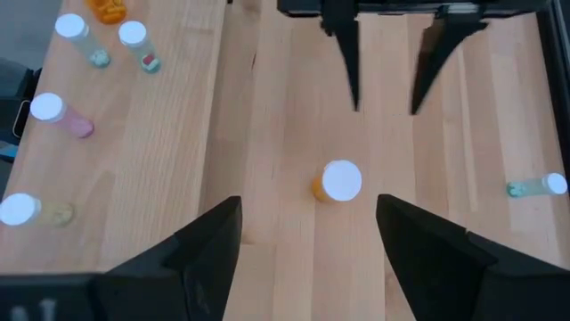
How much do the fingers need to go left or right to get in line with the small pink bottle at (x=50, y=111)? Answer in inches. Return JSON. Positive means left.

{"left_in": 8.9}

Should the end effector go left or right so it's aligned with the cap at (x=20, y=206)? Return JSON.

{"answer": "left"}

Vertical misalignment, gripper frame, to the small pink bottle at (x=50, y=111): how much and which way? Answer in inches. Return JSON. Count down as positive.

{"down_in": -0.2}

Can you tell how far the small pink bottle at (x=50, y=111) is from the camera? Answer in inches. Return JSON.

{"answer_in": 10.2}

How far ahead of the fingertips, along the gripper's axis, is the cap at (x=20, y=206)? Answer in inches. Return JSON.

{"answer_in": 4.4}

